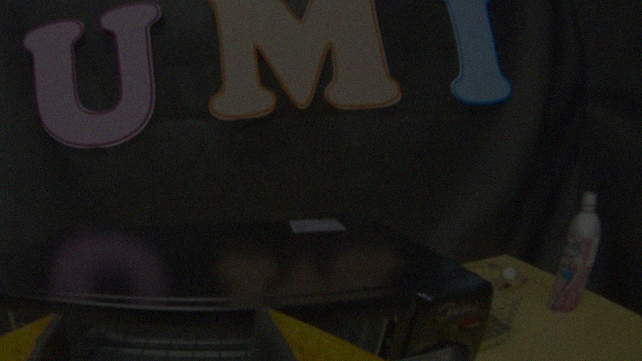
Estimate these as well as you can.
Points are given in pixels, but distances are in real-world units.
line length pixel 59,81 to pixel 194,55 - 27.1 centimetres
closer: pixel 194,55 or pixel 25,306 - pixel 25,306
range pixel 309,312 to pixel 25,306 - 14.5 centimetres
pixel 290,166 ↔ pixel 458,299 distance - 50.6 centimetres
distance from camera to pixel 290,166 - 67.1 centimetres
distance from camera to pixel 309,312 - 17.5 centimetres
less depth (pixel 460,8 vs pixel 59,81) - pixel 59,81
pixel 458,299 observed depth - 19.4 centimetres
